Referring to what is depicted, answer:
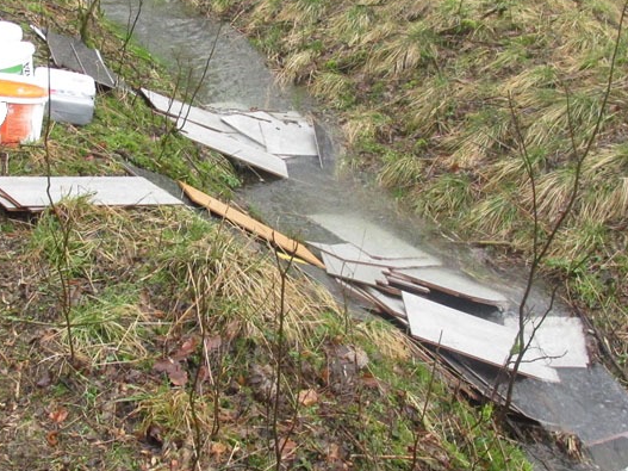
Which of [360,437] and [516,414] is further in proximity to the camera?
[516,414]

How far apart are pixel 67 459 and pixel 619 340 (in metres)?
3.45

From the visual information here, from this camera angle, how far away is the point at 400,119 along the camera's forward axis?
7188mm

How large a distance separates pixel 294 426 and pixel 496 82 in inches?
181

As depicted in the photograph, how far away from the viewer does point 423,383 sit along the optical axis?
4.19m

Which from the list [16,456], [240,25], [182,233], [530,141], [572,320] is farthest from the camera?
[240,25]

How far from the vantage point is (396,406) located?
3.73m

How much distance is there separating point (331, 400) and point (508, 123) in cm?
364

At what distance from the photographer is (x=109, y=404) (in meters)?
3.13

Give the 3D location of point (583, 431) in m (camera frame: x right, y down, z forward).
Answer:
(1.32, 0.97, 4.38)

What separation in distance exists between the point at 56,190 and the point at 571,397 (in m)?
2.90

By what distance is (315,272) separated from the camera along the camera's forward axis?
4.91 metres

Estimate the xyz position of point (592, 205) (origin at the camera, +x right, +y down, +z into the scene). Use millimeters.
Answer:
(1812, -202, 5741)

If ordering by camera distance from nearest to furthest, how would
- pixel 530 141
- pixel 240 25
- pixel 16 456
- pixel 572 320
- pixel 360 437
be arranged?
pixel 16 456, pixel 360 437, pixel 572 320, pixel 530 141, pixel 240 25

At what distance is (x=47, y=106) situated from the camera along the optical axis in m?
4.72

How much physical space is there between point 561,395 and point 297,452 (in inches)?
75.8

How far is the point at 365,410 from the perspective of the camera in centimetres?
358

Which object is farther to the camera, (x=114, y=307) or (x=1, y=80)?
(x=1, y=80)

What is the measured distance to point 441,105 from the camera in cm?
701

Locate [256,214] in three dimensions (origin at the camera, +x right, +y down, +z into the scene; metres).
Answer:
(-0.39, -0.15, 5.57)

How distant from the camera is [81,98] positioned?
5129mm

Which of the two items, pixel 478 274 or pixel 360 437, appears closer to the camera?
pixel 360 437

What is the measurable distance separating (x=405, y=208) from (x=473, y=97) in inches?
50.8
